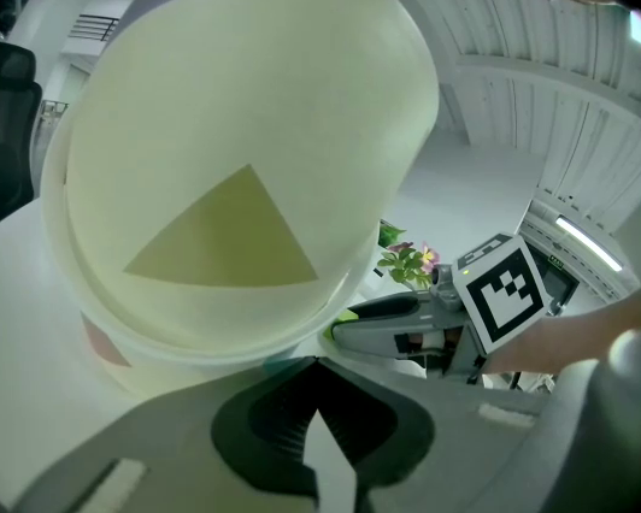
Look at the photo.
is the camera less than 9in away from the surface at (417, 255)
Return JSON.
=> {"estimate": false}
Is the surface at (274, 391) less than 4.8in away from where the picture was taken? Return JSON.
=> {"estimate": true}
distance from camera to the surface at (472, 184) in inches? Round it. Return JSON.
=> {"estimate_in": 60}
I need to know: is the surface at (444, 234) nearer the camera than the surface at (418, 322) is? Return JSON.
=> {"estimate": false}
